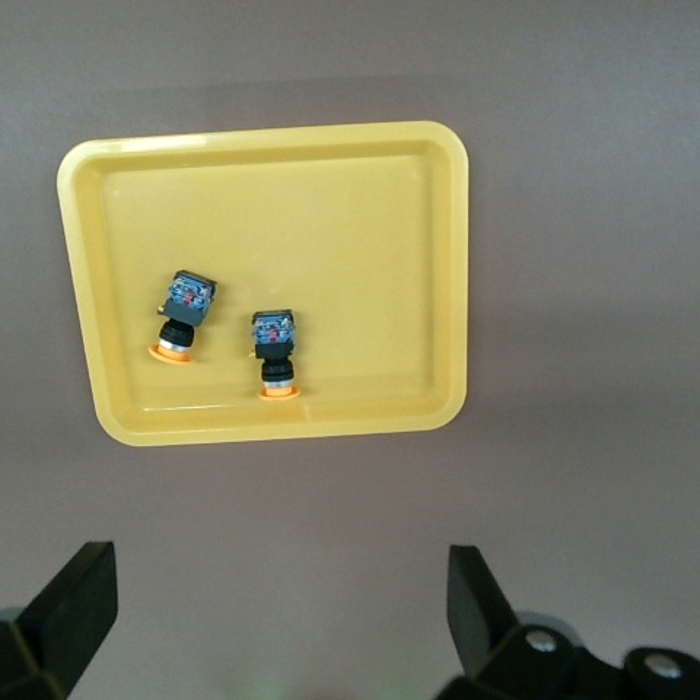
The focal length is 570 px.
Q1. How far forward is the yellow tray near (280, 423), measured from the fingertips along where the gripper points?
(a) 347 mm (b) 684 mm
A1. (a) 347 mm

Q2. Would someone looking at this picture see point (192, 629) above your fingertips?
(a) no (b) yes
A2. (a) no

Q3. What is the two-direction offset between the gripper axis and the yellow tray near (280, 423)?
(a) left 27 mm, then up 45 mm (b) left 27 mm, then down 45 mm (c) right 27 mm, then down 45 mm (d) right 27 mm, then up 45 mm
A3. (b) left 27 mm, then down 45 mm

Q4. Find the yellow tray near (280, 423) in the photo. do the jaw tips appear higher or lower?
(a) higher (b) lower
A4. (b) lower

